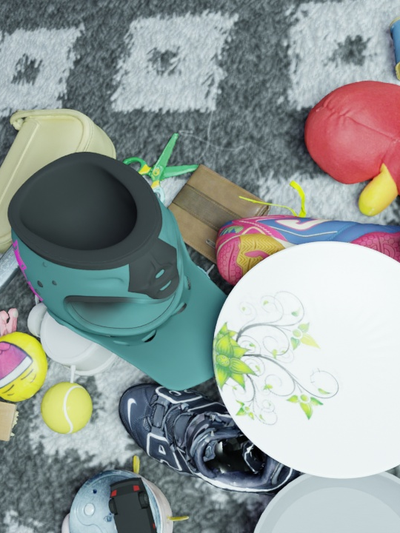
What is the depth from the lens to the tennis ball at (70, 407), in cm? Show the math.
Edge pixels: (40, 407), (92, 407)
True size across the view ≈ 6.6 cm
Size in pixels = 92 − 40 = 52 px
Focal length ≈ 680 px
Distance = focal length × true size ÷ size in pixels = 680 × 6.6 ÷ 52 = 86.3 cm
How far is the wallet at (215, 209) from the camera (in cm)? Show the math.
Edge pixels: (199, 165), (265, 214)
True size across the view ≈ 10.4 cm
Size in pixels = √((265 − 199)² + (214 − 165)²) = 82 px
Distance = focal length × true size ÷ size in pixels = 680 × 10.4 ÷ 82 = 86.2 cm
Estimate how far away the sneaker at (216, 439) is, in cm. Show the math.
Edge pixels: (121, 395), (297, 477)
True size across the view ≈ 20.8 cm
Size in pixels = √((297 − 121)² + (477 − 395)²) = 194 px
Distance = focal length × true size ÷ size in pixels = 680 × 20.8 ÷ 194 = 72.9 cm
